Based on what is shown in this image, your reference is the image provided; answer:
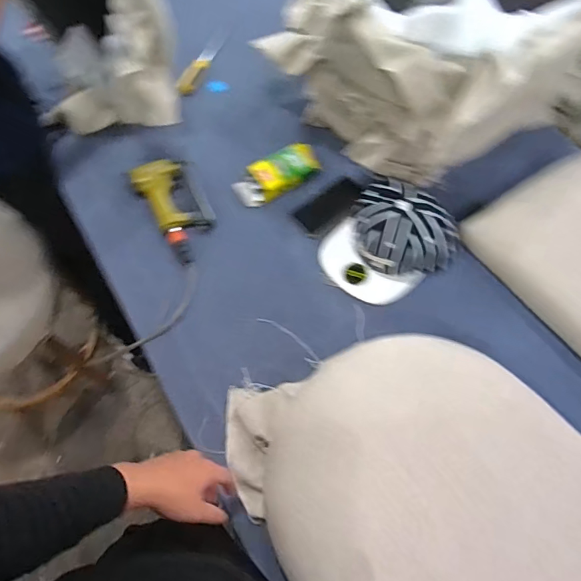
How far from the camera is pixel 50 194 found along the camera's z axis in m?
1.104

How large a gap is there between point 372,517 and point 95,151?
92.8 cm

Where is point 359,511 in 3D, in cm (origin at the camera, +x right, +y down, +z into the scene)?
(9.0, 29.3, 61.7)

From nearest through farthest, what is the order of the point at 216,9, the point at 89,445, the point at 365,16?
the point at 365,16 → the point at 216,9 → the point at 89,445

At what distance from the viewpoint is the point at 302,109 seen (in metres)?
1.025

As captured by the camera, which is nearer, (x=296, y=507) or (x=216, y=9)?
(x=296, y=507)

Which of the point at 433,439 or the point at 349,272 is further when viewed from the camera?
the point at 349,272

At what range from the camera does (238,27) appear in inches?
51.17

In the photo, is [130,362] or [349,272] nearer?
[349,272]

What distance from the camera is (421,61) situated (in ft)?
2.345

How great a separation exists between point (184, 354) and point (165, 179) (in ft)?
1.235

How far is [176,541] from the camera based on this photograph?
25.64 inches

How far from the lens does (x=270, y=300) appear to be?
0.862 m

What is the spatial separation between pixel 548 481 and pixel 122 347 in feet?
4.360

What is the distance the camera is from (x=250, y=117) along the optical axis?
103.6 centimetres

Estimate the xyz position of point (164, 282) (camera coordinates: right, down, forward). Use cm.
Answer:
(-24.6, -1.7, 87.4)

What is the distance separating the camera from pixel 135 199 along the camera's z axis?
36.80 inches

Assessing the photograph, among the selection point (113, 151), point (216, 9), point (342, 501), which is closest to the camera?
point (342, 501)

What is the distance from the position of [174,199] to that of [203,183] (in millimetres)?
71

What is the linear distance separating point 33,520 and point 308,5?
32.99 inches

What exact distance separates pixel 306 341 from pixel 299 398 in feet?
0.445

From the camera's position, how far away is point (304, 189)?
37.82 inches

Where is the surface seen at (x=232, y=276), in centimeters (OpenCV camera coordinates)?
(-11.5, -2.7, 87.7)
